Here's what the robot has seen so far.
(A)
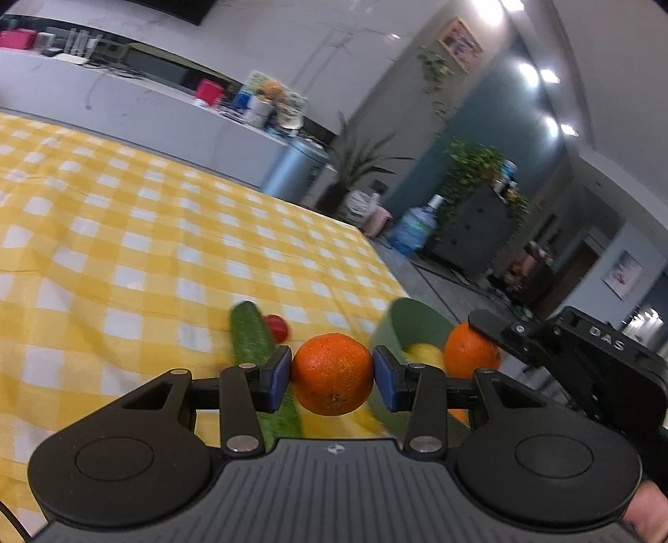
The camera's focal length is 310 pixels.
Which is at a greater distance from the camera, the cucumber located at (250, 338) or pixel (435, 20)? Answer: Pixel (435, 20).
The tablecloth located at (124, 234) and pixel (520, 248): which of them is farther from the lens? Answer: Pixel (520, 248).
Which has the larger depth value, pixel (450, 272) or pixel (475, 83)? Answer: Pixel (450, 272).
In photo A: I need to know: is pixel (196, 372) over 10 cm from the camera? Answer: Yes.
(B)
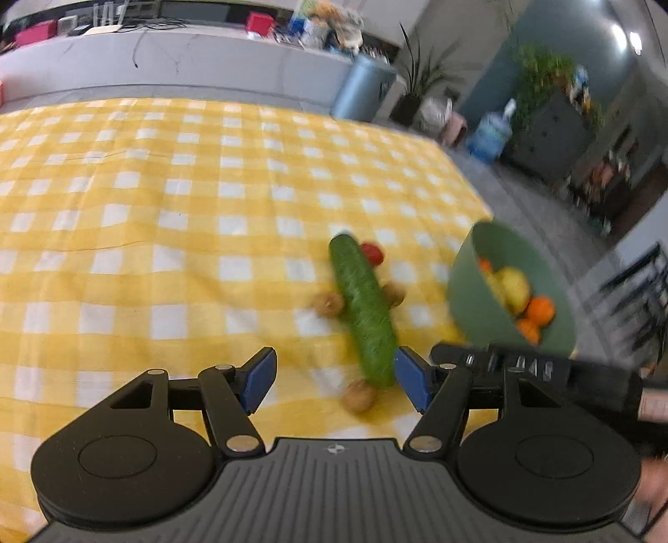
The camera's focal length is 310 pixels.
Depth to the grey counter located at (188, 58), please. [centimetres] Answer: 109.3 cm.
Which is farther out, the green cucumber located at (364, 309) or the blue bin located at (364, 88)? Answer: The blue bin.
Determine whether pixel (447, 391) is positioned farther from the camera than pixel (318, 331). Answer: No.
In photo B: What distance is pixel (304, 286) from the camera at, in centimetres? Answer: 28.2 cm.
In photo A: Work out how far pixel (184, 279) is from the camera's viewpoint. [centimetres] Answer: 27.4 cm.
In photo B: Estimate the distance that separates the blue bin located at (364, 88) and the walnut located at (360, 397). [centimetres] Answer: 152.9 cm.
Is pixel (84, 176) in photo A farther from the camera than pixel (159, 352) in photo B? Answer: Yes.
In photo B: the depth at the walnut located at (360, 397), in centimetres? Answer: 21.6 cm.
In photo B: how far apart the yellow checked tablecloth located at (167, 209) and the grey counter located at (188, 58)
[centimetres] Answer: 139.3 cm.
